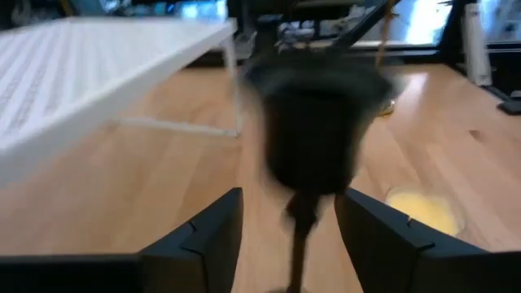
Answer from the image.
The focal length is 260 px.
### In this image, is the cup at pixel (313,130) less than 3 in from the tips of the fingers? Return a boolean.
True

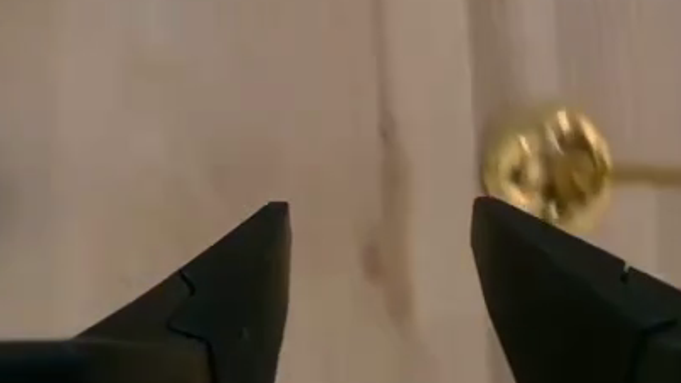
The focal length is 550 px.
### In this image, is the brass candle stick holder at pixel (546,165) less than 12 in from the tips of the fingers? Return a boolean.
True

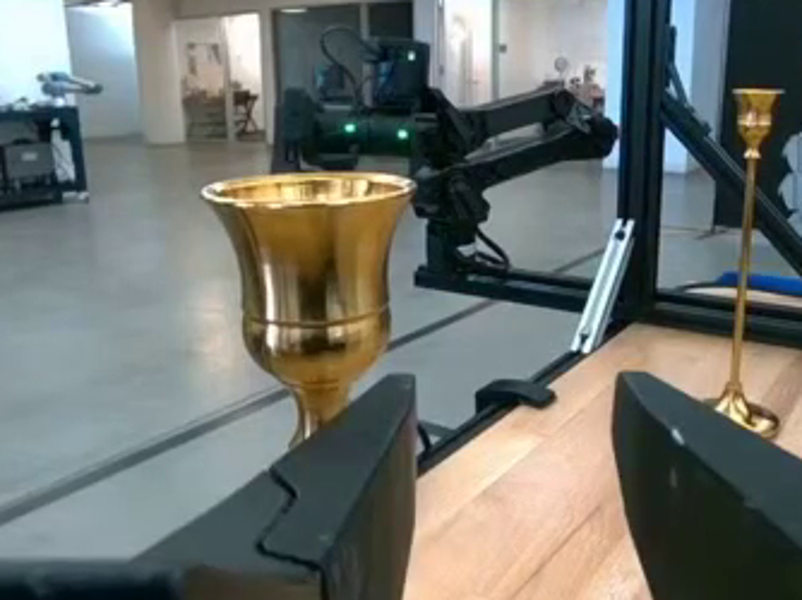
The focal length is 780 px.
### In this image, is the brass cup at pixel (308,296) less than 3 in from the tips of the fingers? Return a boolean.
True

